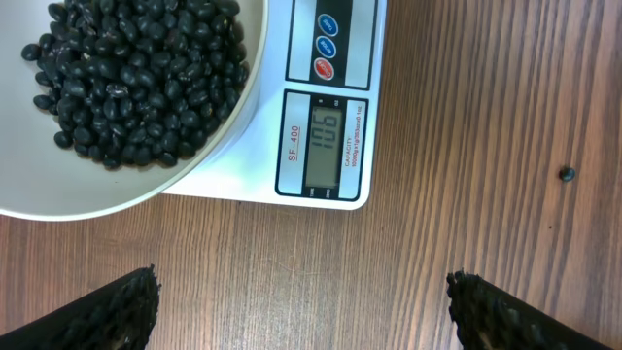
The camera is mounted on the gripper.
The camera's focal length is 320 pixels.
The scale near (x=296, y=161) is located 11.6 cm from the end effector's fingertips.
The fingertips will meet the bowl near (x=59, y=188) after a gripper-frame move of 12.1 cm to the left, 0.1 cm up and 6.2 cm forward.
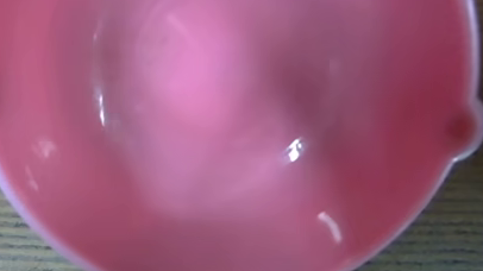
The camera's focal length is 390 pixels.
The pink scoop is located 4.4 cm from the end effector's fingertips.
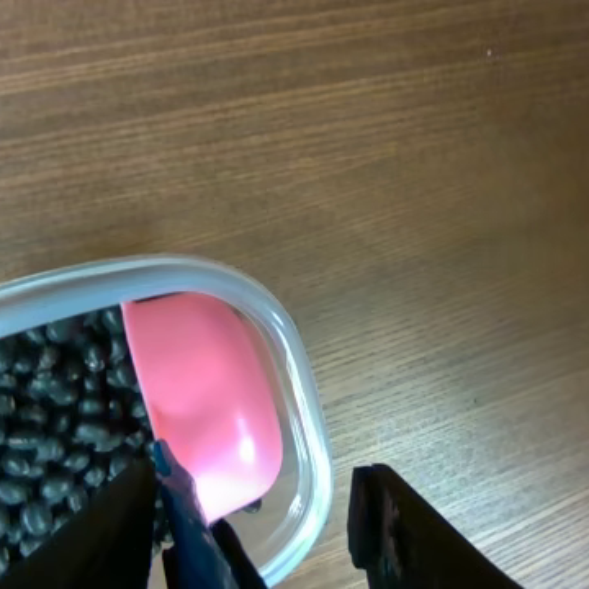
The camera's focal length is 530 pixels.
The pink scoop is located 6.6 cm from the end effector's fingertips.
